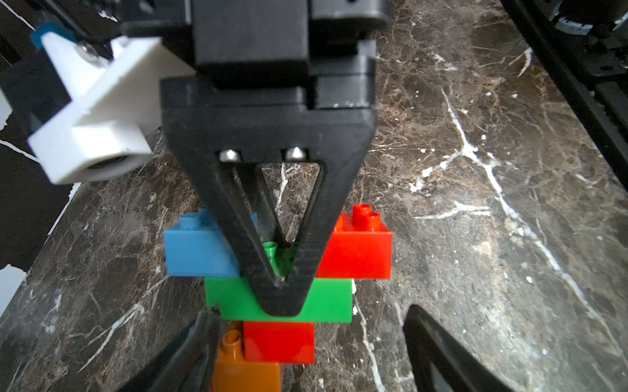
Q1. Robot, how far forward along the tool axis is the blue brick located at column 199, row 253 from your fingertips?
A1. The blue brick located at column 199, row 253: 0.9 cm.

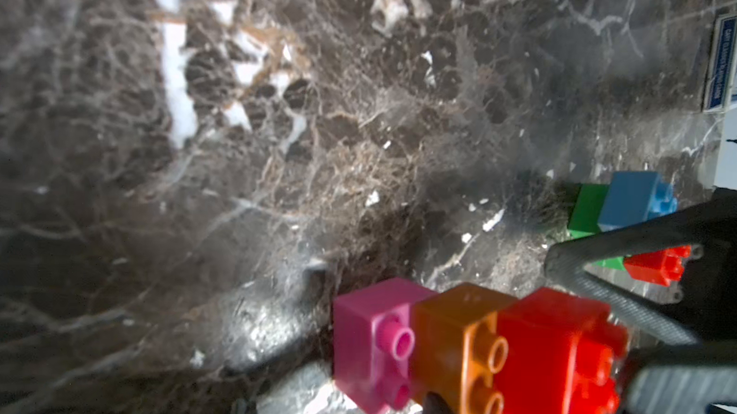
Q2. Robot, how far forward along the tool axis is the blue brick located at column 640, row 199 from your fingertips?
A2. The blue brick located at column 640, row 199: 9.6 cm.

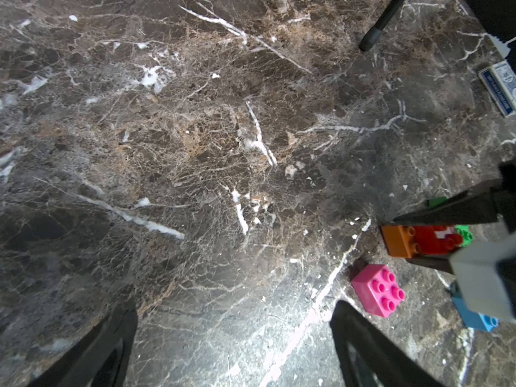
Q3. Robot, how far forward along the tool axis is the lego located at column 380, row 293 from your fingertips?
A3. The lego located at column 380, row 293: 7.3 cm.

